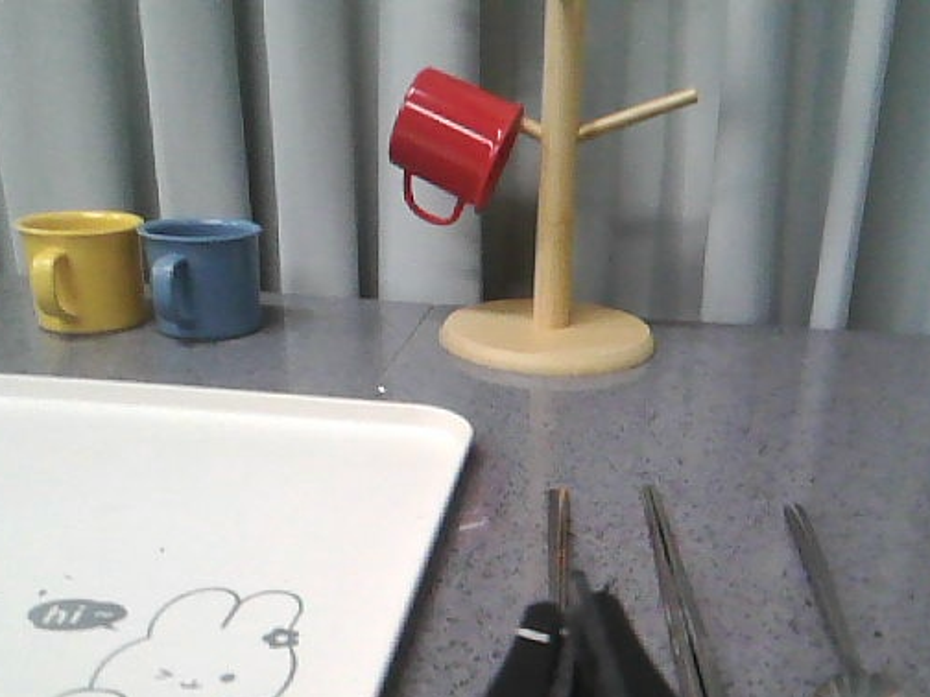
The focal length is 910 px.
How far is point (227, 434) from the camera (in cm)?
45.2
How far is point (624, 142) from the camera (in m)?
0.678
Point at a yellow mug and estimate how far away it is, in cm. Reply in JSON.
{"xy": [82, 253], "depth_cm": 57.0}
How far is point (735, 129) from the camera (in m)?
0.653
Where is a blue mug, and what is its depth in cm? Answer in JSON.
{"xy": [205, 277], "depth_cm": 57.6}
